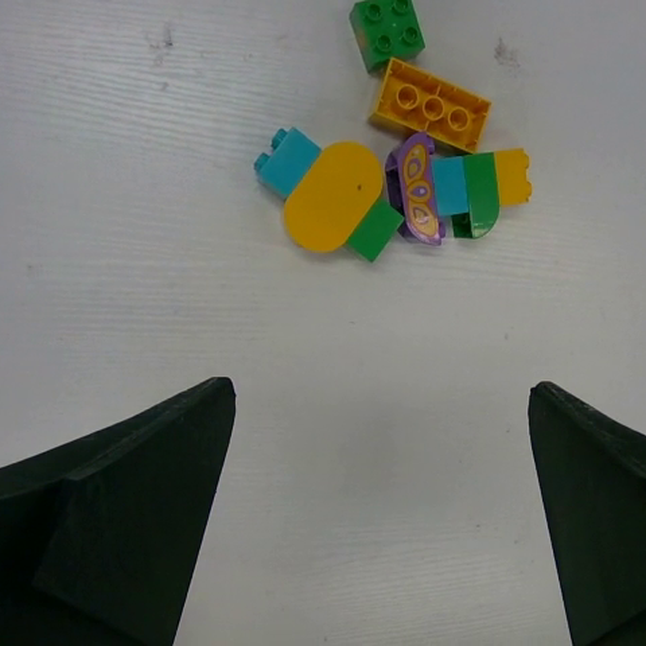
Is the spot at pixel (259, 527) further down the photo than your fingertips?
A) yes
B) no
A
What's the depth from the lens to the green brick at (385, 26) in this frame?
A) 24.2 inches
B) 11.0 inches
B
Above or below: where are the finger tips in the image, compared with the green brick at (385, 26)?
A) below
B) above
A
